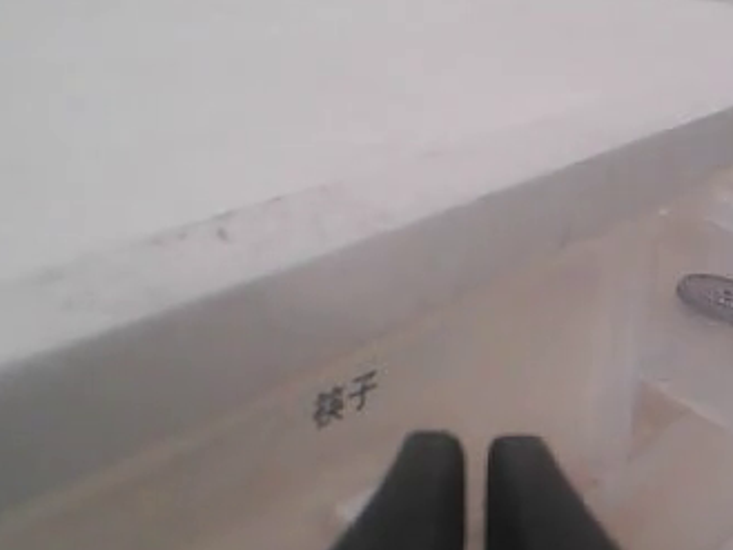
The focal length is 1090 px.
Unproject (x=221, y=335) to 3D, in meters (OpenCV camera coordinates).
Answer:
(-0.016, 0.007, 0.124)

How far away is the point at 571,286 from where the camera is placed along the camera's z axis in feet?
0.631

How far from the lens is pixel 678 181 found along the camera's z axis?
182 mm

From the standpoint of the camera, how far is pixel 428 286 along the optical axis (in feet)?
0.477

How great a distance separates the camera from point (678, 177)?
0.599 feet

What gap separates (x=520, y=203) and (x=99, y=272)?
0.060 m

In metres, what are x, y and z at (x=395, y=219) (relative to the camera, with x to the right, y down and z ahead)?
(0.004, -0.007, 0.140)

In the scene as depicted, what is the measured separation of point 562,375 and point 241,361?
8.6 cm

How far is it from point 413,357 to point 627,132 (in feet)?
0.166

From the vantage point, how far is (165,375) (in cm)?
12.0

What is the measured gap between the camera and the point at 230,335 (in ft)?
0.408

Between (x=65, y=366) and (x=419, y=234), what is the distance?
4.9 centimetres

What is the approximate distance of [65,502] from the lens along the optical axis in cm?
12.1

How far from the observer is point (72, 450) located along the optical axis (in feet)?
0.376

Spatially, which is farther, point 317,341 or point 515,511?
point 317,341

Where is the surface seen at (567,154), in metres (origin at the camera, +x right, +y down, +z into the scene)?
(0.030, -0.018, 0.163)

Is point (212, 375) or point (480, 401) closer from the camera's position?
point (212, 375)

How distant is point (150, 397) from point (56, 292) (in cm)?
1.5

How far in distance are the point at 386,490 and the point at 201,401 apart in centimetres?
3.1

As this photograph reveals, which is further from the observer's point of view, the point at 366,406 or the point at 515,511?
the point at 366,406

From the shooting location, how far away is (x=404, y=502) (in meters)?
0.097
